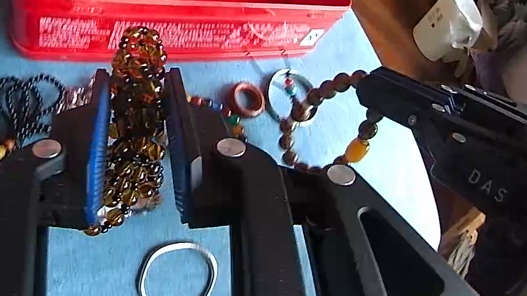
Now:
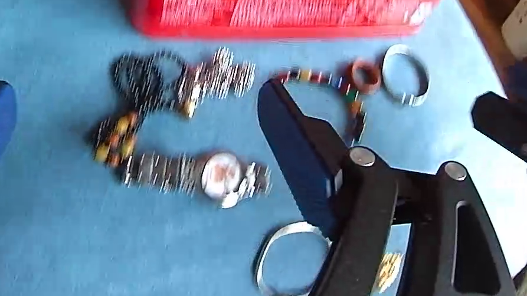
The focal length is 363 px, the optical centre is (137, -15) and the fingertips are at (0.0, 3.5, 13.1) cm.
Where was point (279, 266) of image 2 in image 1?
[162, 281]
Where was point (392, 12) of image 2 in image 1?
[280, 36]
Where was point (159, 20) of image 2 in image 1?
[37, 44]
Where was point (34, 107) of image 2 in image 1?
out of view
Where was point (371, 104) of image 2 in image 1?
[254, 128]
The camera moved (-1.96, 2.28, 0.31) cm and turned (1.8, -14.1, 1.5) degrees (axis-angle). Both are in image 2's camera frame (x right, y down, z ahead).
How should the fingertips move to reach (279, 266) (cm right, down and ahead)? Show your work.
Match in image 1: (162, 281)
Lens distortion: too large to triangulate
Depth ≈ 13.6 cm
Right of the camera ≈ 7.5 cm
Down from the camera ≈ 14.7 cm
From the fingertips = (right, down, depth) − fingertips = (7.5, 14.7, 13.6) − (0.0, 3.5, 13.1) = (7.5, 11.2, 0.5) cm
Between the fingers? no
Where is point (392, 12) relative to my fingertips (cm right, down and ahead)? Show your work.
Match in image 1: (280, 36)
Lens distortion: significant, but it mostly cancels in the depth
Without the rotation = (280, 36) rotated by (-1.8, 14.1, -1.5) degrees = (400, 50)
Parallax in y = 50 − 12 = 38 px
Pixels from centre = 50 − (-15) = 65 px
Depth = (focal length × move down − pixels from centre × move ahead) ÷ parallax = (363 × 2.28 − 65 × 0.31) ÷ 38 = (827.64 − 20.15) ÷ 38 = 807.49 ÷ 38 = 21.2 cm
Right of the camera ≈ 18.2 cm
Down from the camera ≈ 1.9 cm
From the fingertips = (right, down, depth) − fingertips = (18.2, 1.9, 21.2) − (0.0, 3.5, 13.1) = (18.2, -1.6, 8.1) cm
Between the fingers? no
